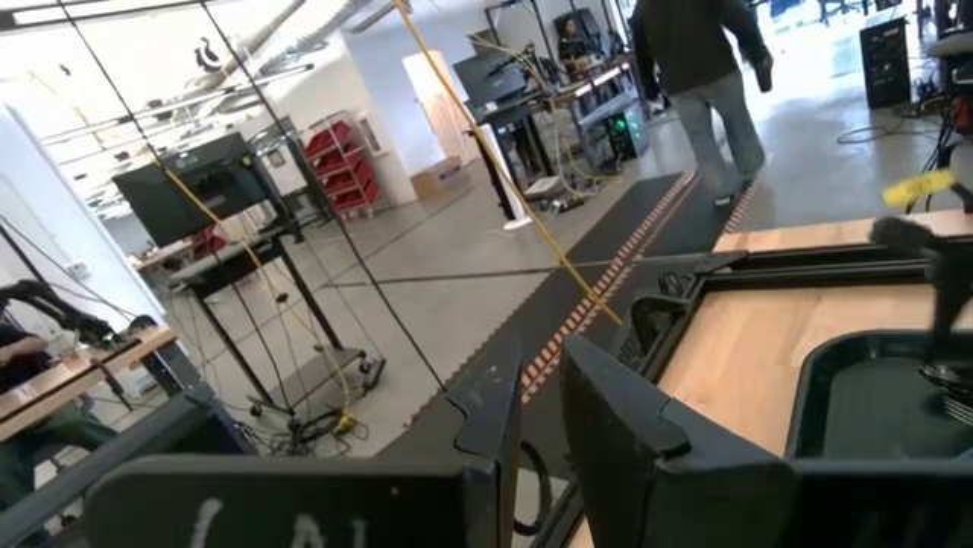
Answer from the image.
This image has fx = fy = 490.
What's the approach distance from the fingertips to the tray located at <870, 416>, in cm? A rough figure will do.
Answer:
Looks like 25 centimeters.
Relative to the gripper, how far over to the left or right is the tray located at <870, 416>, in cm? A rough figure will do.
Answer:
Maybe 31 centimeters right.
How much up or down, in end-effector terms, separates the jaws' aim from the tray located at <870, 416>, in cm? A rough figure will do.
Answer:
A correction of 19 centimeters down.
